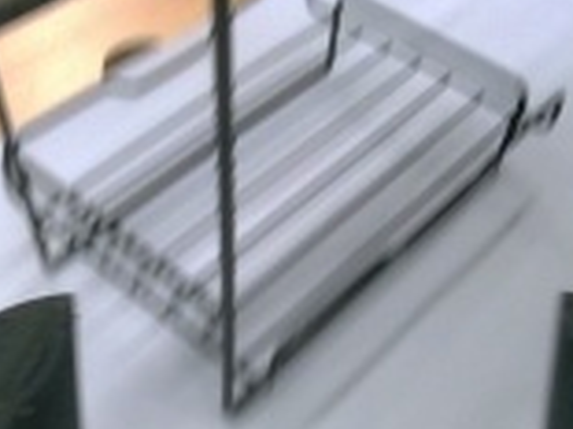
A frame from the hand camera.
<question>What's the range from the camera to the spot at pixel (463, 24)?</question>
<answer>~19.2 inches</answer>
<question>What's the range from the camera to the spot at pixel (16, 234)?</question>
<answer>~13.9 inches</answer>
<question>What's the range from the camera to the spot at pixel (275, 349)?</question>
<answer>~12.7 inches</answer>
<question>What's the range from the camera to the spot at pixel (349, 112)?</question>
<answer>~16.8 inches</answer>
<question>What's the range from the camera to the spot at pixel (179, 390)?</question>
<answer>~12.0 inches</answer>
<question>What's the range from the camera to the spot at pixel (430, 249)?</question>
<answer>~14.4 inches</answer>
